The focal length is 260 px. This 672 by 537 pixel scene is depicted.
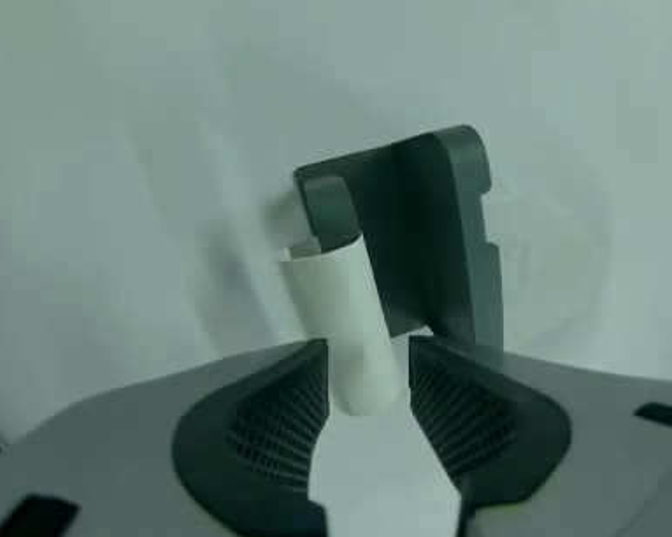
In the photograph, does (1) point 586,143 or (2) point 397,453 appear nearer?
(1) point 586,143

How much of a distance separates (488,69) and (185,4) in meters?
0.253

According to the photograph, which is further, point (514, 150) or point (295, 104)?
point (514, 150)

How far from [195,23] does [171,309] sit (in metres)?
0.229

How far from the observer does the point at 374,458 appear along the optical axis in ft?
1.025

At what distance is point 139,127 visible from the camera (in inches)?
6.26

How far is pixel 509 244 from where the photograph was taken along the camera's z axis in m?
0.223

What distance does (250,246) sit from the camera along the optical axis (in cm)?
20.1

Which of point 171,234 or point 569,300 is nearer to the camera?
point 171,234

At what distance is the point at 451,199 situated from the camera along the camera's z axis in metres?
0.110

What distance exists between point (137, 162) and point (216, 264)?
10.0cm

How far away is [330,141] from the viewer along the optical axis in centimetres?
17.7

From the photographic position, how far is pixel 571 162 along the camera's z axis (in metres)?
0.198

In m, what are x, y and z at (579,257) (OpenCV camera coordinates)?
(0.288, -0.001, 0.242)

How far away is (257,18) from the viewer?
0.450 feet

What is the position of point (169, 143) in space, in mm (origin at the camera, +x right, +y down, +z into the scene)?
(-126, -87, 166)

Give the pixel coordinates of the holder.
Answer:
[416,216]

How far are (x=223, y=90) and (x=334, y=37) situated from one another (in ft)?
0.295
